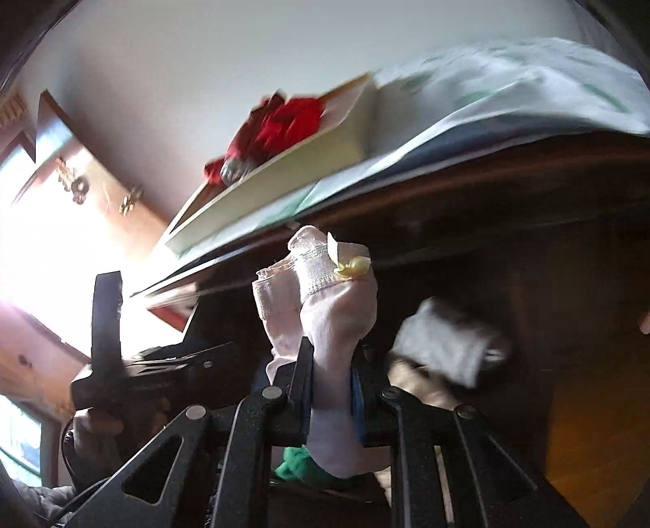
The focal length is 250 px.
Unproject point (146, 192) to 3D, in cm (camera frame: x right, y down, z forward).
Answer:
(-81.6, -39.1, 86.3)

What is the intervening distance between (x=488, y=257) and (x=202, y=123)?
891 mm

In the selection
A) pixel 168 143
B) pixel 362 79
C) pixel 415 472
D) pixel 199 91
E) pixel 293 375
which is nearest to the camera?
pixel 415 472

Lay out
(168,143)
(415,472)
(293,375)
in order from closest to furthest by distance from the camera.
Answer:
(415,472), (293,375), (168,143)

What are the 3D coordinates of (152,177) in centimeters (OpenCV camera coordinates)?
(-79.7, -46.4, 86.3)

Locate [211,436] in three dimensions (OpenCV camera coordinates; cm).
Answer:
(-3.7, 4.9, 6.1)

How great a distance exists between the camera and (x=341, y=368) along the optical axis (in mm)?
97

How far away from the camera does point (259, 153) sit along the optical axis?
0.872 ft

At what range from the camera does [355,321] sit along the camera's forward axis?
10.5cm

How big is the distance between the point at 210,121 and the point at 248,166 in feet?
2.031

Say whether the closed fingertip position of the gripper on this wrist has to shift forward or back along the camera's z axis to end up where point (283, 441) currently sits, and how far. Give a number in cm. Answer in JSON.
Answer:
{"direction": "back", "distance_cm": 6.6}

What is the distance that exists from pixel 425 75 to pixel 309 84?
365 millimetres

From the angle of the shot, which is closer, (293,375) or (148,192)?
(293,375)

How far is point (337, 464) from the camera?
90 millimetres

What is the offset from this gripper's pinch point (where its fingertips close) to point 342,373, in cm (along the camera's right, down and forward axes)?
(0.5, 0.2, -3.3)

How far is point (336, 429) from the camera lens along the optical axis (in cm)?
9.1

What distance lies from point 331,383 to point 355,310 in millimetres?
32

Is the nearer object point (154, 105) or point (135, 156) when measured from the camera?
point (154, 105)

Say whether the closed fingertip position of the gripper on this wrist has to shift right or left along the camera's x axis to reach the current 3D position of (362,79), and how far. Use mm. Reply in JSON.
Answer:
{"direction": "right", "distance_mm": 50}

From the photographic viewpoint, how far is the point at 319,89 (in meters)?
0.498

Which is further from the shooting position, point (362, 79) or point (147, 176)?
point (147, 176)

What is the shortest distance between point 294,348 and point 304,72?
0.642 m

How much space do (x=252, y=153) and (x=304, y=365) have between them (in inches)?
10.36

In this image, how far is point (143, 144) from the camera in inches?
28.17

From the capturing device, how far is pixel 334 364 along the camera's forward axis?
0.320ft

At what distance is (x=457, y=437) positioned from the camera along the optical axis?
0.056m

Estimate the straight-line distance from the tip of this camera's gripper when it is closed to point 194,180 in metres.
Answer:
1.026
